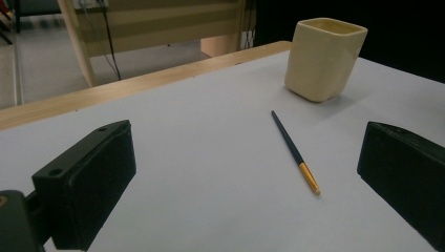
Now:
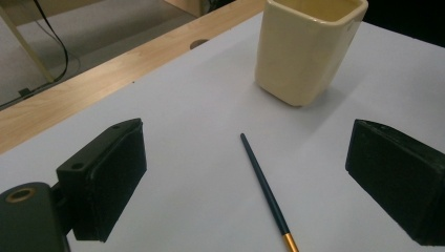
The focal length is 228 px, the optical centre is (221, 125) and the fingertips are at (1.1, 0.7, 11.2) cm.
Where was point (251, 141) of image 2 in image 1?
[280, 116]
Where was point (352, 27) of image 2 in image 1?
[355, 42]
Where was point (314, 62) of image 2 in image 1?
[328, 62]
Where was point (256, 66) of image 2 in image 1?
[286, 73]
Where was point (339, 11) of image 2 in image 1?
[346, 30]
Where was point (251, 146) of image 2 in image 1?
[280, 119]
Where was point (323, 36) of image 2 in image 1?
[334, 43]
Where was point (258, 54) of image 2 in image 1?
[288, 61]
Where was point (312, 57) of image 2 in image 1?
[327, 58]
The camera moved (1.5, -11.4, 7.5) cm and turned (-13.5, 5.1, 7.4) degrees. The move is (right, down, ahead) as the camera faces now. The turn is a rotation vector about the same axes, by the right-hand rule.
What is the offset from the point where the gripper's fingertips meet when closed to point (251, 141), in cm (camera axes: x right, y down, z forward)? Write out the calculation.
Same point in image 1: (280, 116)
Lens distortion: small
With the camera's turn undone = (280, 116) rotated by (13.5, -5.1, -7.4) degrees = (256, 55)
Parallax in y = 55 - 141 = -86 px
Pixels from centre = 55 - 125 = -70 px
Depth = (focal length * move down - pixels from centre * move ahead) / parallax = (228 * (-11.4) - (-70) * 7.5) / (-86) = (-2599.2 - (-525)) / (-86) = -2074.2 / (-86) = 24.1 cm
Right of the camera = (x - centre x) * depth / focal length = (251 - 221) * 24.1 / 228 = 3.2 cm
Down from the camera = (y - centre y) * depth / focal length = (141 - 125) * 24.1 / 228 = 1.7 cm
Offset = (right, down, depth) - fingertips = (3.2, 1.7, 24.1) - (1.1, 0.7, 11.2) = (2.1, 1.0, 12.9) cm
Is that point where the fingertips would close? no
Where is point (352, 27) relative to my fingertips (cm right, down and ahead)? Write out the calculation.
Same point in image 1: (355, 42)
Lens distortion: small
With the camera's turn undone = (355, 42) rotated by (13.5, -5.1, -7.4) degrees = (328, -37)
Parallax in y = -37 - 27 = -64 px
Pixels from centre = -37 - 125 = -162 px
Depth = (focal length * move down - pixels from centre * move ahead) / parallax = (228 * (-11.4) - (-162) * 7.5) / (-64) = (-2599.2 - (-1215)) / (-64) = -1384.2 / (-64) = 21.6 cm
Right of the camera = (x - centre x) * depth / focal length = (352 - 221) * 21.6 / 228 = 12.4 cm
Down from the camera = (y - centre y) * depth / focal length = (27 - 125) * 21.6 / 228 = -9.3 cm
Offset = (right, down, depth) - fingertips = (12.4, -9.3, 21.6) - (1.1, 0.7, 11.2) = (11.3, -10.0, 10.4) cm
Is that point where the fingertips would close? no
